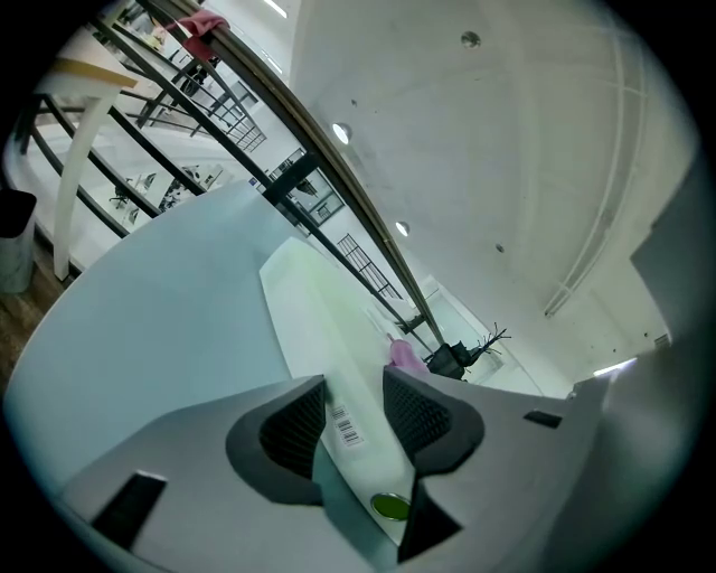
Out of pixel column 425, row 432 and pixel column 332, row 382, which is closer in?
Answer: Looks like pixel column 425, row 432.
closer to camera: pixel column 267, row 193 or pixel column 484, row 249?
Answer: It's pixel column 267, row 193.
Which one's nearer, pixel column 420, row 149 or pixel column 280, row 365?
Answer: Should be pixel column 280, row 365.
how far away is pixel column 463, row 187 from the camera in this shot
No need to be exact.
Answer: Roughly 2413 mm.
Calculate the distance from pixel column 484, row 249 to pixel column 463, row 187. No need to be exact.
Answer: 1267 mm or so.
